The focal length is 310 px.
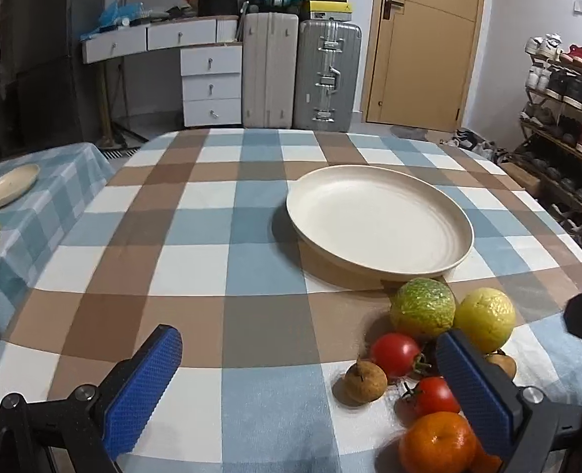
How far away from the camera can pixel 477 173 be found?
0.480 meters

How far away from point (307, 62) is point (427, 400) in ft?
5.641

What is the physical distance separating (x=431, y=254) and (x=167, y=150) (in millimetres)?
430

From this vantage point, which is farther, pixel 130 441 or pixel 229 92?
pixel 229 92

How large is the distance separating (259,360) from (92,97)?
7.026ft

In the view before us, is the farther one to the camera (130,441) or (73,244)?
(73,244)

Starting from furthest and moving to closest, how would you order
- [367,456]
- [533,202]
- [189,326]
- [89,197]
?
[89,197] → [533,202] → [189,326] → [367,456]

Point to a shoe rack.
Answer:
(576, 101)

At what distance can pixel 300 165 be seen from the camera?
43.8cm

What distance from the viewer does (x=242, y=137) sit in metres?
0.528

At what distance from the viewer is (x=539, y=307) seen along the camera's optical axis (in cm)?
22.6

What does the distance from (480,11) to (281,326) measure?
2.818 meters

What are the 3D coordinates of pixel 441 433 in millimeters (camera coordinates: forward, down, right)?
(118, 101, 75)

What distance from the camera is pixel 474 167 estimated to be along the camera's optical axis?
502mm

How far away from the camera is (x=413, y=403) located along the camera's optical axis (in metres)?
0.155

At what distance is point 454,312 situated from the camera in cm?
18.8

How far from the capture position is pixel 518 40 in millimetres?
1417

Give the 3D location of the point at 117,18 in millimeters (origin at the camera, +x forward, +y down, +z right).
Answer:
(1287, -1326, -1086)

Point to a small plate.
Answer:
(13,184)

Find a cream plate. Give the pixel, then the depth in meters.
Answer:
(379, 221), 0.323 meters
